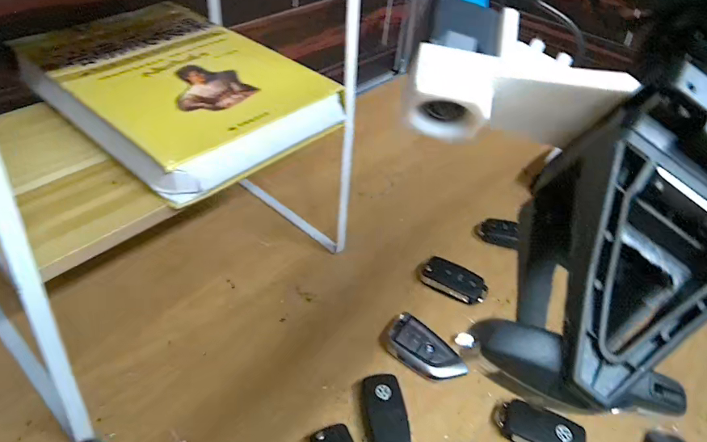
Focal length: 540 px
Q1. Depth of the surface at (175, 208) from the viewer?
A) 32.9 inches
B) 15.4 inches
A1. B

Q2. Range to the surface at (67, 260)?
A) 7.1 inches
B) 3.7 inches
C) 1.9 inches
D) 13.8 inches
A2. D

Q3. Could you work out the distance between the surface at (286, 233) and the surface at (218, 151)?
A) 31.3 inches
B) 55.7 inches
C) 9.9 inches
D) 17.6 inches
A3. C

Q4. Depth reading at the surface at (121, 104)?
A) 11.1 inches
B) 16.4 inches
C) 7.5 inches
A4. B

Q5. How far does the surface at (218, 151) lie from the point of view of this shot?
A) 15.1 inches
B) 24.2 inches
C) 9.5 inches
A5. A

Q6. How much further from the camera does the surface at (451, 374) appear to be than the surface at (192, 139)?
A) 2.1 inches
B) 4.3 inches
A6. B

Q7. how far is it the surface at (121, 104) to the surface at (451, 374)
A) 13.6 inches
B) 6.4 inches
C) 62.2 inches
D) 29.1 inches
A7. A

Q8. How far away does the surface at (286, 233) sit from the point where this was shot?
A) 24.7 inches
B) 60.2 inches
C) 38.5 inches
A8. A

